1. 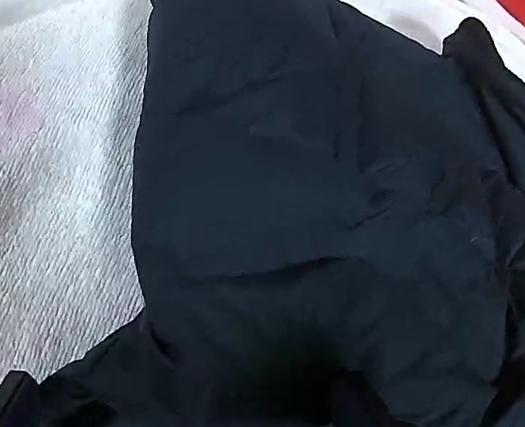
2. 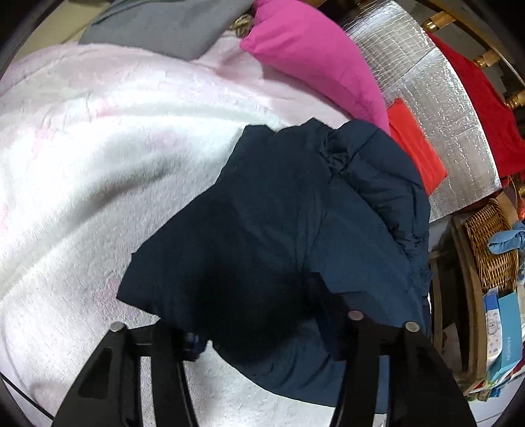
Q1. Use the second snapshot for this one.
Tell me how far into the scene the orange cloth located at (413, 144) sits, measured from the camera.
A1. Roughly 0.594 m.

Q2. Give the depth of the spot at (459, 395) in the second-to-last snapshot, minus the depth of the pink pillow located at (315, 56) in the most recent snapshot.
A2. -0.088 m.

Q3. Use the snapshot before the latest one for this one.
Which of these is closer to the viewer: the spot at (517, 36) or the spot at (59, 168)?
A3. The spot at (59, 168).

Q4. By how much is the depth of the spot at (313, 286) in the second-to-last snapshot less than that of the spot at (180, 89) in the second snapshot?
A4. 0.071 m.

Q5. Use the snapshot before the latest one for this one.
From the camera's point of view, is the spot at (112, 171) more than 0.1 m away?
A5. Yes.

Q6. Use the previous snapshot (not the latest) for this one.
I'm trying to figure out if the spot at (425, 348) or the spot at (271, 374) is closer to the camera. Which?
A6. The spot at (271, 374).

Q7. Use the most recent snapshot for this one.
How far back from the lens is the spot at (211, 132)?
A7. Roughly 0.206 m.

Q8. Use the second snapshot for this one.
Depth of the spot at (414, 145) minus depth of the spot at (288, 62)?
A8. Roughly 0.347 m.

